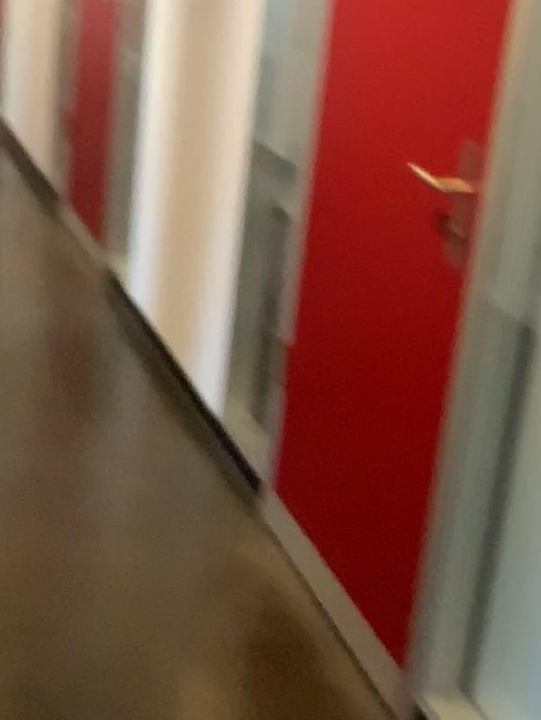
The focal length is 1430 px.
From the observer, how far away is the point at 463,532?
8.75 ft

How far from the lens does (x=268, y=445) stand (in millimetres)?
3351

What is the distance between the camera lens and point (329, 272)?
115 inches

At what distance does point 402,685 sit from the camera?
2864mm

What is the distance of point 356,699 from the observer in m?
2.82

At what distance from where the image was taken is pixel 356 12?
284 cm

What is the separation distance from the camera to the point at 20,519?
11.6 feet

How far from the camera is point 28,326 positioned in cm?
494

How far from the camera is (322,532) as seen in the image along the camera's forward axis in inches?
122
